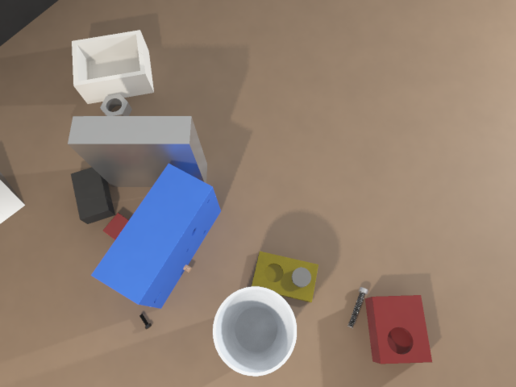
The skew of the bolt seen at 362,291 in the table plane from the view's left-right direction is 65 deg.
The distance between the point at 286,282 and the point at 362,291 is 4.0 inches.
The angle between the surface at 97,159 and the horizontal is 90 deg.
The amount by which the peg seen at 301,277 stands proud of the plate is 0.3 inches.
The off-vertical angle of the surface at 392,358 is 90 deg.
